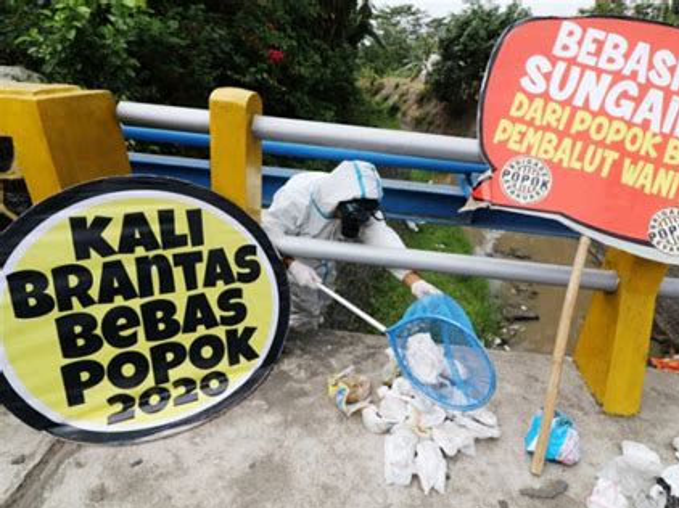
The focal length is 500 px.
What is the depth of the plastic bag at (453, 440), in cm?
153.8
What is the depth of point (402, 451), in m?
1.455
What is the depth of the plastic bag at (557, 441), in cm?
152.5
